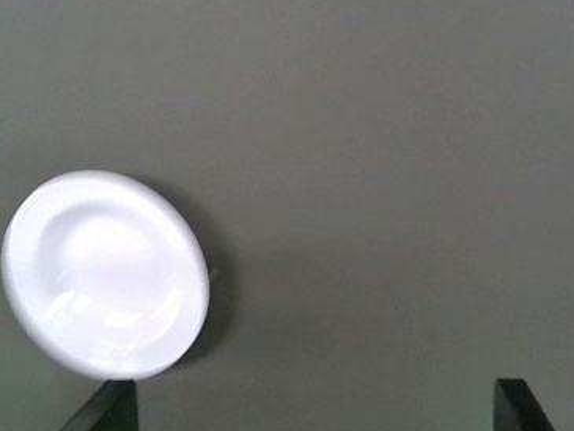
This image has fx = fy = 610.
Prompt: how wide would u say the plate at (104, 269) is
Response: approx. 22.0 centimeters

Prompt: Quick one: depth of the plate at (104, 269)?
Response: approx. 63.6 centimeters

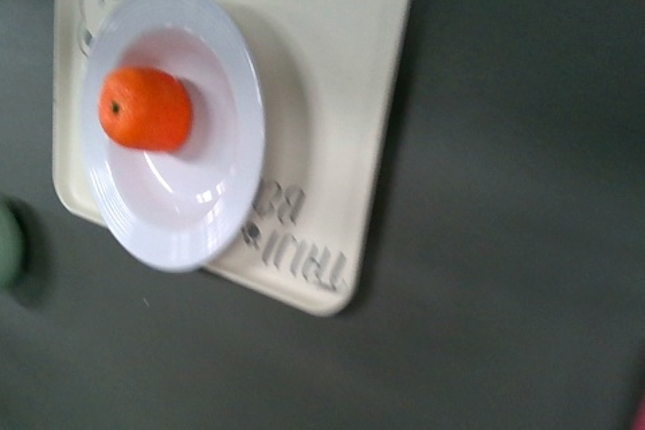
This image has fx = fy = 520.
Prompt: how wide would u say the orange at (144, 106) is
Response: approx. 7.1 centimeters

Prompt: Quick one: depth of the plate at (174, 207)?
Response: approx. 46.4 centimeters

